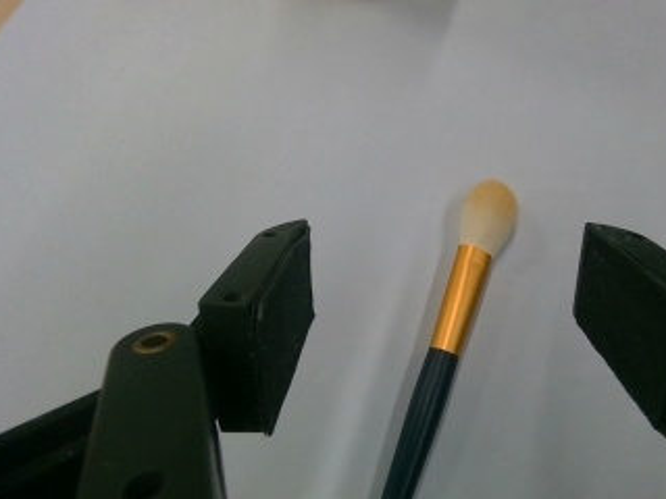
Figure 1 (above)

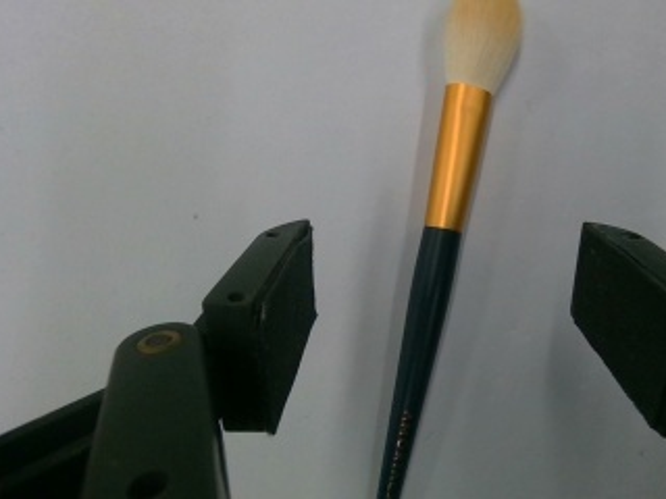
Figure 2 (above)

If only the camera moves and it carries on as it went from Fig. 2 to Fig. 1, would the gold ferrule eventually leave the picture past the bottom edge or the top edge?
the bottom edge
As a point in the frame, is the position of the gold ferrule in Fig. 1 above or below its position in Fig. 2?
below
